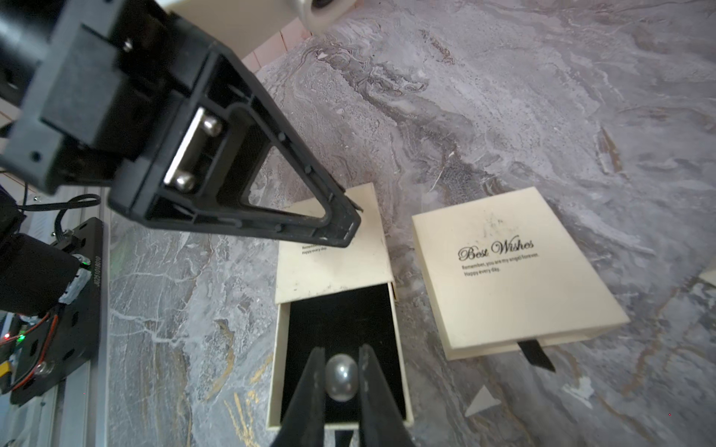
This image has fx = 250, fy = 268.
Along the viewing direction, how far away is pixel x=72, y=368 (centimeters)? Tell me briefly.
The distance between the lens and pixel x=72, y=368 is 21.5 centimeters.
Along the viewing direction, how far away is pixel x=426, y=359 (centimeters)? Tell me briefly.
The distance between the lens and pixel x=426, y=359 is 15.3 centimeters.
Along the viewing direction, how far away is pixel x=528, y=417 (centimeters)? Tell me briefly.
The distance between the lens and pixel x=528, y=417 is 12.8 centimeters.
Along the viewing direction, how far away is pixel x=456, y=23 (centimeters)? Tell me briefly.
The distance between the lens and pixel x=456, y=23 is 37.8 centimeters.
